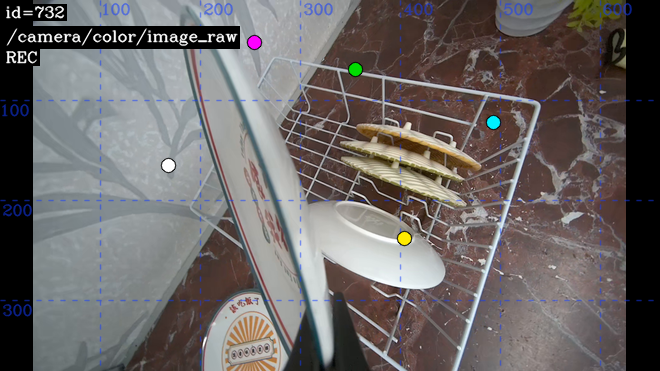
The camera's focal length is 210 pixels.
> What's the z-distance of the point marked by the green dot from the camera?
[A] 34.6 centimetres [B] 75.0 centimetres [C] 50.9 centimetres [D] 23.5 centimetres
[C]
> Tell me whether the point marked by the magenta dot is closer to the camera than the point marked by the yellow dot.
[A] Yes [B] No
[B]
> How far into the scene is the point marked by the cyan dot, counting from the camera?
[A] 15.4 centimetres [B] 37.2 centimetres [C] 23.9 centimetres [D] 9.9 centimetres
[B]
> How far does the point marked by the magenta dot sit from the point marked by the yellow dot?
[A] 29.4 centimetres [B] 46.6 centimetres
[B]
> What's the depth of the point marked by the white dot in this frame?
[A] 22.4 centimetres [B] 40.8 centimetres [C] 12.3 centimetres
[B]
